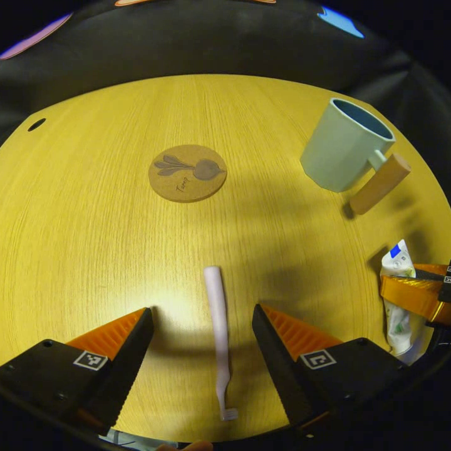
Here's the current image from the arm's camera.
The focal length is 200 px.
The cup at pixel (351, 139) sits 4 inches from the camera.
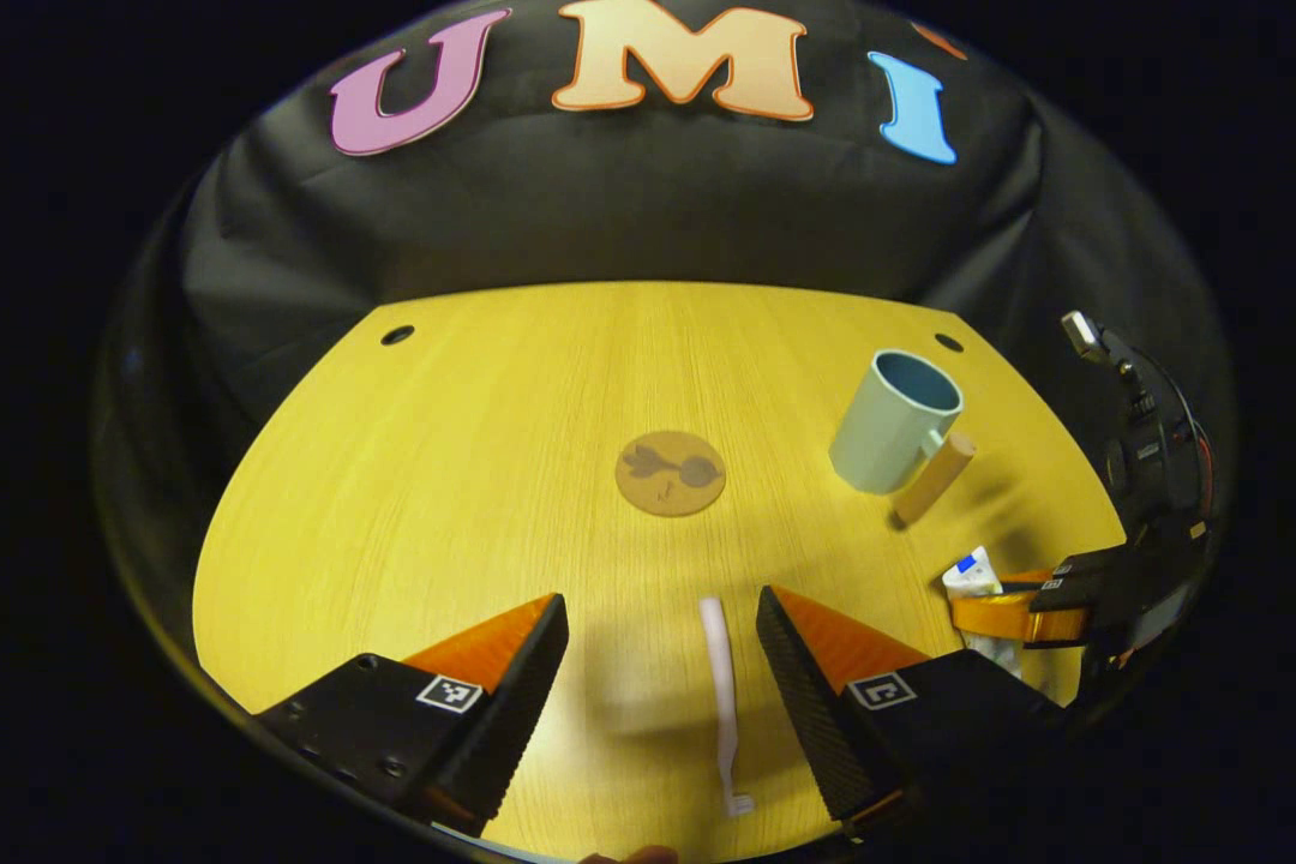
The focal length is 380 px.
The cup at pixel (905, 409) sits 8 inches from the camera.
